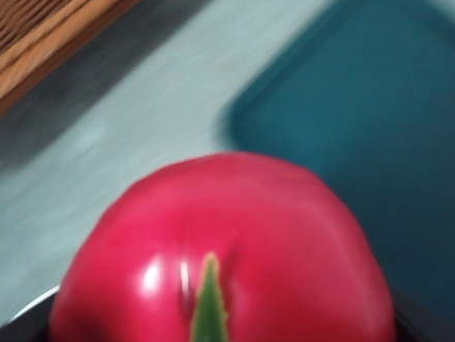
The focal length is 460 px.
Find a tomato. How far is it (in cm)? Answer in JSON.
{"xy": [310, 322], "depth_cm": 8.1}
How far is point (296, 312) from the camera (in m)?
0.08
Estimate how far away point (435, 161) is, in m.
0.27
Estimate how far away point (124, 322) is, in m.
0.08
